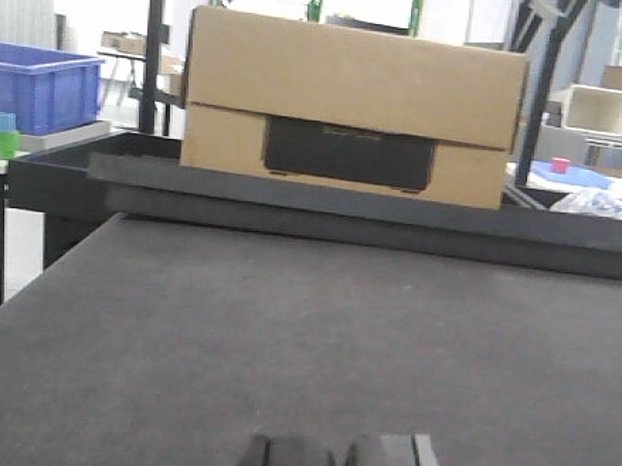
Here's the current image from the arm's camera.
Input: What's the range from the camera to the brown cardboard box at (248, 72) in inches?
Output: about 37.2 in
